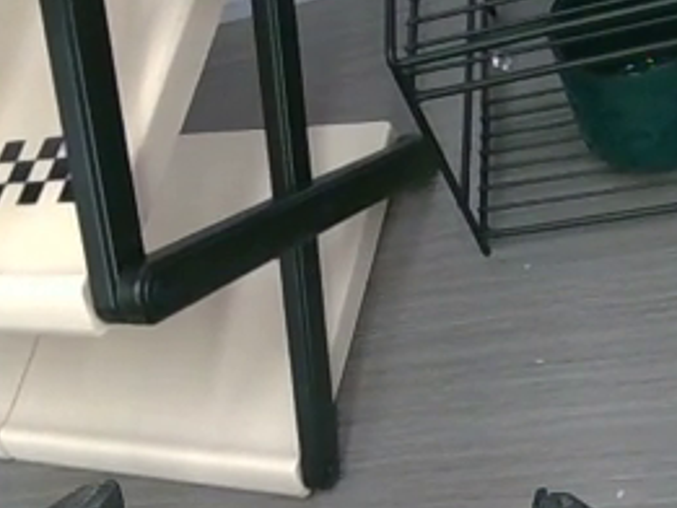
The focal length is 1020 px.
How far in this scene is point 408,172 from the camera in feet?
2.068

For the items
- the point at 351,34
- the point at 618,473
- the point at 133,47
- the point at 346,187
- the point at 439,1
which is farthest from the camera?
the point at 351,34

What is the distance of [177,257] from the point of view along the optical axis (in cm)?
42.1

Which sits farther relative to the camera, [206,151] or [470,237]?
[206,151]

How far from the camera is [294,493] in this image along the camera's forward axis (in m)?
0.569

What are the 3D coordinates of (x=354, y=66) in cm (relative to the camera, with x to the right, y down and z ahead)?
(1.1, -13.1, 74.7)

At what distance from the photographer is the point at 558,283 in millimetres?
587

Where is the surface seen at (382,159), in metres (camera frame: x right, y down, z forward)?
(0.025, -0.053, 0.597)

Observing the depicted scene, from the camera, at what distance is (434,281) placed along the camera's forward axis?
0.623 m

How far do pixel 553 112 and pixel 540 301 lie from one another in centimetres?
13.5

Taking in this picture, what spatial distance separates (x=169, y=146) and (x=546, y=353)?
0.242 metres

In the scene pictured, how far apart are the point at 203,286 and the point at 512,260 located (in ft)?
0.778

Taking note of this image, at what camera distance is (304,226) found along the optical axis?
514 mm

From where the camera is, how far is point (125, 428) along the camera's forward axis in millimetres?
622

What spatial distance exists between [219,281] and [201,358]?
0.193 metres

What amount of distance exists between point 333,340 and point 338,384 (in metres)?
0.027

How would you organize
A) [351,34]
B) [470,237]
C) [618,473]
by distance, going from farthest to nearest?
[351,34] > [470,237] > [618,473]

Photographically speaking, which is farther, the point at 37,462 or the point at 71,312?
the point at 37,462

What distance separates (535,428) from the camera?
0.545 m

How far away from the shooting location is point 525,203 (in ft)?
2.046

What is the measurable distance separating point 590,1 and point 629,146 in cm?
8.0

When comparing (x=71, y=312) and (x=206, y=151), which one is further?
(x=206, y=151)

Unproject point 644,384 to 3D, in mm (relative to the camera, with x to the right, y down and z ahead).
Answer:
(162, 70, 535)
